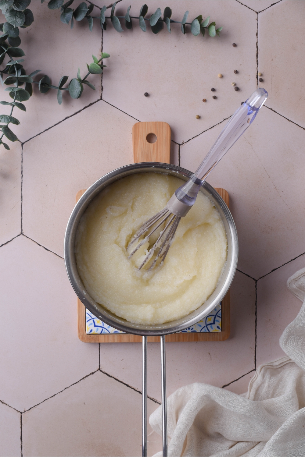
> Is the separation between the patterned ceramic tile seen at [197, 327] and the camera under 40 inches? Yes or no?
Yes.
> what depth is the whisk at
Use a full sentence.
The depth of the whisk is 17.6 inches.
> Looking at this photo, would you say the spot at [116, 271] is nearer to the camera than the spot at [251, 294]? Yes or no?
Yes.
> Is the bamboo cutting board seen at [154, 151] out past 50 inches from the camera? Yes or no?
No.
